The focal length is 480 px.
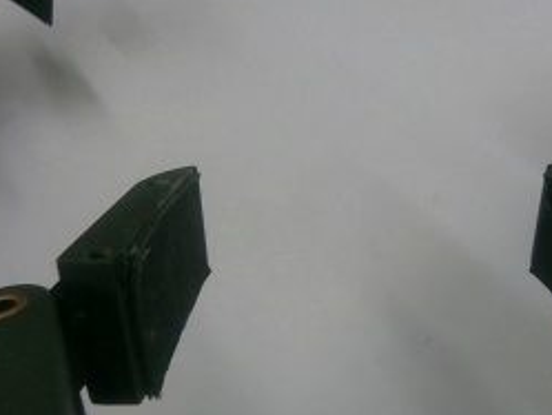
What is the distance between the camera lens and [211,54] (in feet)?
1.004

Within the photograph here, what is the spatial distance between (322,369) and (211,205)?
0.098m

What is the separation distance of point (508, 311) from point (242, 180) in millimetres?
131

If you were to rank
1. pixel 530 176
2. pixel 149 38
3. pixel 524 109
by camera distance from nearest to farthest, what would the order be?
pixel 530 176
pixel 524 109
pixel 149 38

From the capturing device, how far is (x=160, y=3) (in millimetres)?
370

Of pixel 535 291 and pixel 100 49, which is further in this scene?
pixel 100 49

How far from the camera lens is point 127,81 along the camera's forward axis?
0.321 m

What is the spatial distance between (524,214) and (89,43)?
326 millimetres

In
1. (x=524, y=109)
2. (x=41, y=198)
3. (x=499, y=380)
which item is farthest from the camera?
(x=41, y=198)

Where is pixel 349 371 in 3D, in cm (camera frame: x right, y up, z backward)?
(2.5, -5.5, -15.8)

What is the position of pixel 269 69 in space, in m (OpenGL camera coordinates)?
(-0.003, 0.078, -0.276)

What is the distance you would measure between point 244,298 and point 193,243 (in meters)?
0.097

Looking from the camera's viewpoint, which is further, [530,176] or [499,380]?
[530,176]

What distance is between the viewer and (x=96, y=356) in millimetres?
78

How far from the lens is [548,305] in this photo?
0.477ft

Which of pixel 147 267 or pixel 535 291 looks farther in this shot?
pixel 535 291

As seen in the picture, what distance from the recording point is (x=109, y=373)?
0.079 m

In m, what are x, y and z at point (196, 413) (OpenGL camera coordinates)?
(-0.027, -0.072, -0.171)

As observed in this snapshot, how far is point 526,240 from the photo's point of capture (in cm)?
16.2

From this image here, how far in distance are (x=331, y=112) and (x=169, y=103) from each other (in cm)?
10.4

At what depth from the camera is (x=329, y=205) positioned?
0.666 feet

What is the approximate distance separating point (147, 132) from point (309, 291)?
149 millimetres

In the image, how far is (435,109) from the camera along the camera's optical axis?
0.700 feet
